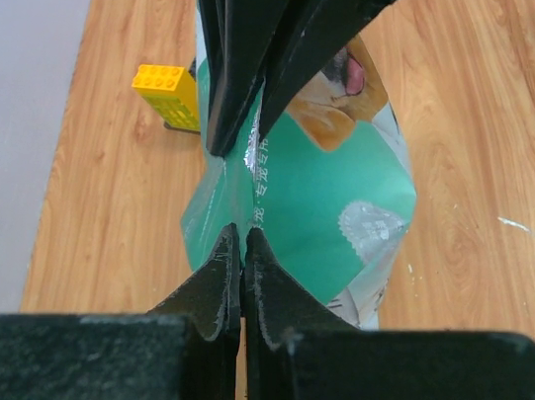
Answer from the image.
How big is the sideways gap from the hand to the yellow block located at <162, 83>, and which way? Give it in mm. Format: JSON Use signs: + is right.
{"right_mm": -97}
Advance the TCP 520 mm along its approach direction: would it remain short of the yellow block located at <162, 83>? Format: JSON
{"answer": false}
